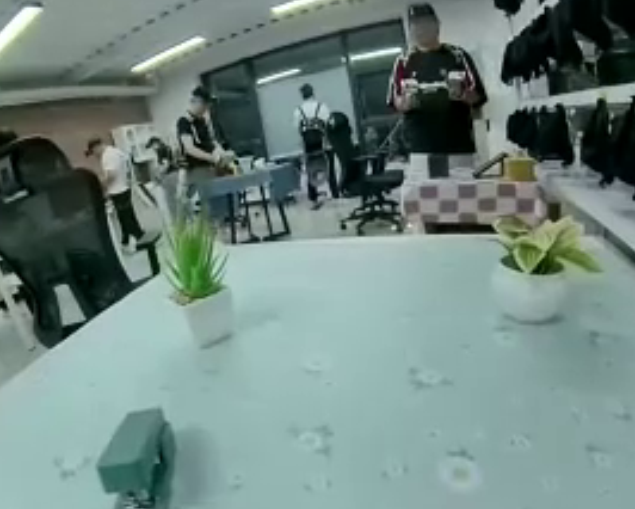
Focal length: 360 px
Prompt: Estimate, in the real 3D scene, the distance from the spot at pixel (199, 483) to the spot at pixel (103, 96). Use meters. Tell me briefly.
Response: 6.47 meters or so.

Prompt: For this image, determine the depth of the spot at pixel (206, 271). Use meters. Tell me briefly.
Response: That's 0.30 meters.

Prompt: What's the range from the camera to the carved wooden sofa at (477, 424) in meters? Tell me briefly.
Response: I can't tell, because I don't see any carved wooden sofa.

